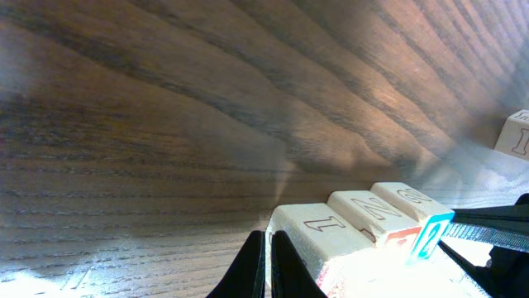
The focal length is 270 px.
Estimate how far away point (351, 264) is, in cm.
9.3
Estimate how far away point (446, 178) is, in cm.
19.3
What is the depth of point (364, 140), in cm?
12.0
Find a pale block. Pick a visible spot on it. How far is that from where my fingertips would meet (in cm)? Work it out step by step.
Where the fingertips would meet: at (264, 244), depth ≈ 9.5 cm
Pale block: at (384, 224), depth ≈ 10.5 cm
Forward = object depth - fingertip depth = 10.5 - 9.5 = 1.0 cm
Right of the fingertips ≈ 4.7 cm
Down from the fingertips ≈ -0.4 cm
Total distance = √(forward² + right² + down²) = √(1.0² + 4.7² + (-0.4)²) = 4.8 cm
